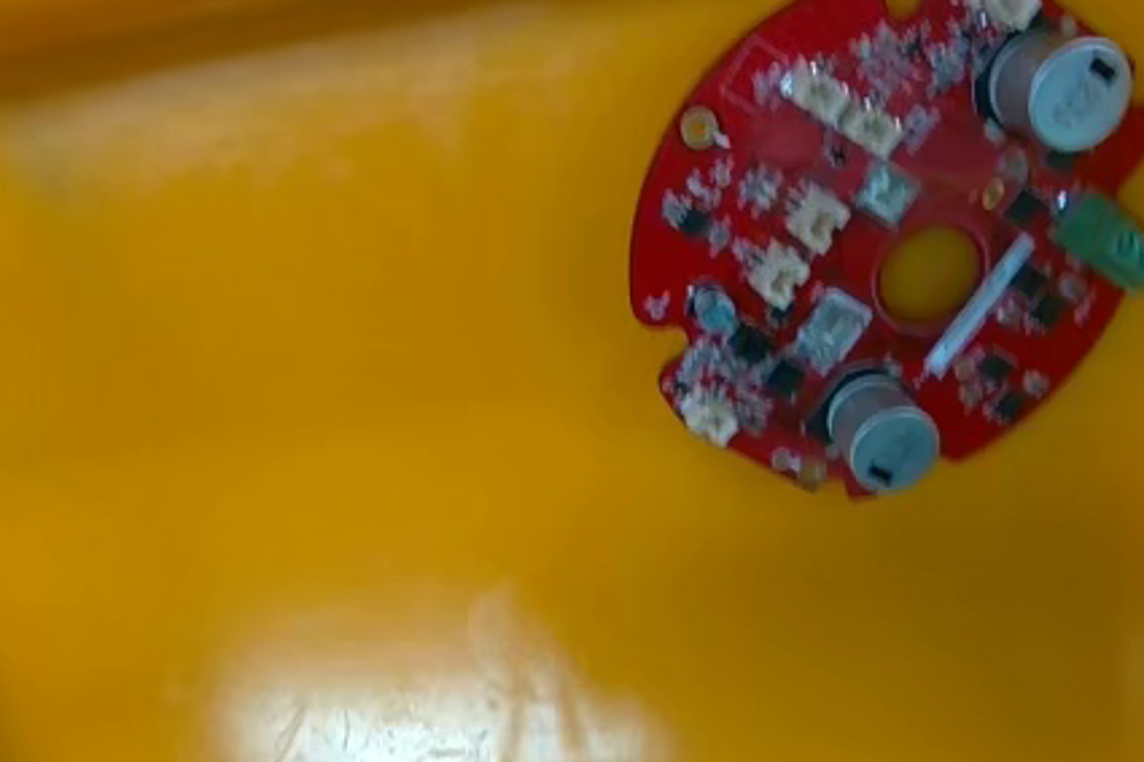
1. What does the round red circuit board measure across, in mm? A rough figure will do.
89
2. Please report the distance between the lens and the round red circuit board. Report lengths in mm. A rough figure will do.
180
